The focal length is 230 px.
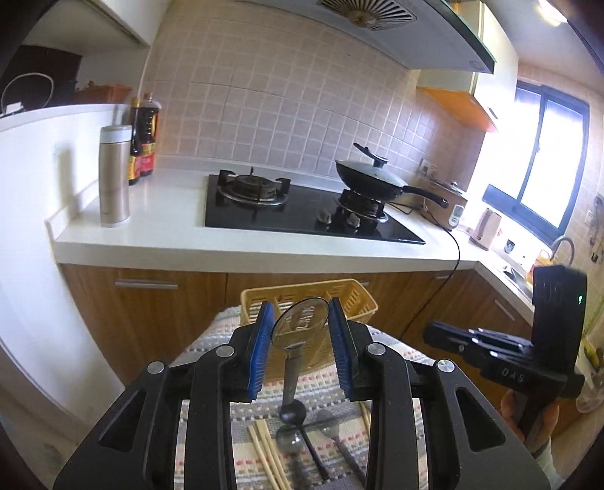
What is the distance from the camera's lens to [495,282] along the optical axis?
736 millimetres

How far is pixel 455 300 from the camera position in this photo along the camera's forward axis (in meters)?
0.950

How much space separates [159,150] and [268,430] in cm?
93.9

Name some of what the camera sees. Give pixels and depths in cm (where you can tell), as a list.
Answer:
- shiny metal spoon (298,326)
- yellow slotted plastic utensil basket (351,296): 36.3 cm
- striped woven mat (211,341)

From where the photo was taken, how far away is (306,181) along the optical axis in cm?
99.1

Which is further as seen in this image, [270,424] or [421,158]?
[421,158]

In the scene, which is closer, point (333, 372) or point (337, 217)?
point (333, 372)

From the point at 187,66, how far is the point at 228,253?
2.489 ft

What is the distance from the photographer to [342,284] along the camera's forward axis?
35.4cm

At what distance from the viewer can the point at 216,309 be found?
48.1 centimetres

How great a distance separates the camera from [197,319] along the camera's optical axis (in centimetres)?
48.0

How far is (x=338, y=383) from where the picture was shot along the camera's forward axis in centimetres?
34.0

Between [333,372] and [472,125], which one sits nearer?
[333,372]

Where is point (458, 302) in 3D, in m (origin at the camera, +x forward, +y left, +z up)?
(0.934, -0.767, -0.261)

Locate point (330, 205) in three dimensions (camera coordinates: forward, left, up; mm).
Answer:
(781, -97, 149)

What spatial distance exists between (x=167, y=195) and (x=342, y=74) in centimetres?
84.5

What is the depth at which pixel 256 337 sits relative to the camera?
0.297ft

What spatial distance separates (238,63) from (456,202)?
1203 mm
